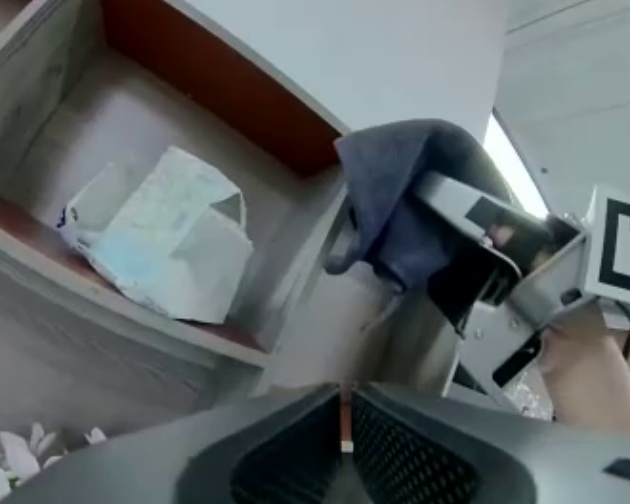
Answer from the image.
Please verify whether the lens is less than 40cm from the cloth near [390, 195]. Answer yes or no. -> yes
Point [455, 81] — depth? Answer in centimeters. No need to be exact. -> around 54cm
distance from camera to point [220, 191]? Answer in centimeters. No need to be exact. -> around 19cm
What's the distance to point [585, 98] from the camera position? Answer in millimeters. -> around 1218mm
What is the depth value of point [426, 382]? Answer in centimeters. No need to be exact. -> around 36cm
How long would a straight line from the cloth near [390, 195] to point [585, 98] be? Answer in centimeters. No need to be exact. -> around 213cm
